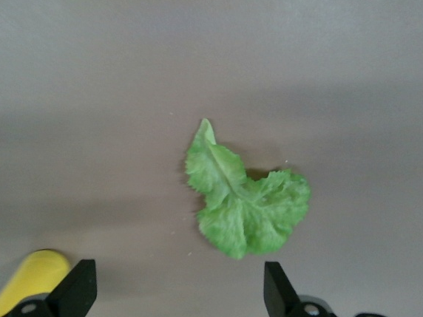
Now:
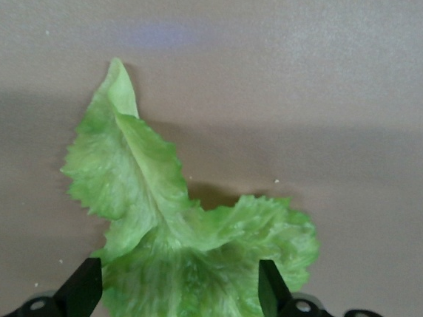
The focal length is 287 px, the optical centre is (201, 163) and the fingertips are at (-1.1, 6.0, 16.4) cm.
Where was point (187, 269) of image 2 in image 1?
[246, 213]
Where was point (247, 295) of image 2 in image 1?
[277, 222]
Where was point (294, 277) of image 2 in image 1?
[300, 208]
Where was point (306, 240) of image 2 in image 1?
[303, 187]
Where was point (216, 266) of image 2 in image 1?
[260, 208]
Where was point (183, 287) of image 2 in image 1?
[245, 222]
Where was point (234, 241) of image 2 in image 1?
[267, 194]
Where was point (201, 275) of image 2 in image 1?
[253, 215]
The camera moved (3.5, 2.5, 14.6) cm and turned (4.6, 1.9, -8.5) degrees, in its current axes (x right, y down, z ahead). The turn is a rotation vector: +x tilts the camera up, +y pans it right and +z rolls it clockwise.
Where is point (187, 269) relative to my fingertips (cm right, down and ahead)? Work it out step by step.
In image 1: (246, 213)
Lens distortion: small
With the camera's turn undone = (246, 213) rotated by (-4.6, -1.9, 8.5) degrees = (227, 242)
Disparity in x = 227 - 187 = 40 px
Pixels from centre = 227 - 201 = 26 px
Depth = (focal length × move right - pixels from centre × move ahead) / disparity = (287 × 3.5 - 26 × 14.6) / 40 = (1004.5 - 379.6) / 40 = 624.9 / 40 = 15.6 cm
Right of the camera = (x - centre x) × depth / focal length = (187 - 201) × 15.6 / 287 = -0.8 cm
Down from the camera = (y - centre y) × depth / focal length = (269 - 163) × 15.6 / 287 = 5.8 cm
Offset = (right, down, depth) - fingertips = (-0.8, 5.8, 15.6) - (-1.1, 6.0, 16.4) = (0.3, -0.2, -0.8) cm
Between the fingers? yes
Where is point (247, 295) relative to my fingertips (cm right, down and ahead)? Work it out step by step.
In image 1: (277, 222)
Lens distortion: small
With the camera's turn undone = (277, 222) rotated by (-4.6, -1.9, 8.5) degrees = (257, 256)
Disparity in y = 256 - 295 = -39 px
Pixels from centre = 256 - 163 = 93 px
Depth = (focal length × move down - pixels from centre × move ahead) / disparity = (287 × 2.5 - 93 × 14.6) / (-39) = (717.5 - 1357.8) / (-39) = -640.3 / (-39) = 16.4 cm
Right of the camera = (x - centre x) × depth / focal length = (247 - 201) × 16.4 / 287 = 2.6 cm
Down from the camera = (y - centre y) × depth / focal length = (295 - 163) × 16.4 / 287 = 7.5 cm
Offset = (right, down, depth) - fingertips = (2.6, 7.5, 16.4) - (-1.1, 6.0, 16.4) = (3.7, 1.5, 0.0) cm
Between the fingers? maybe
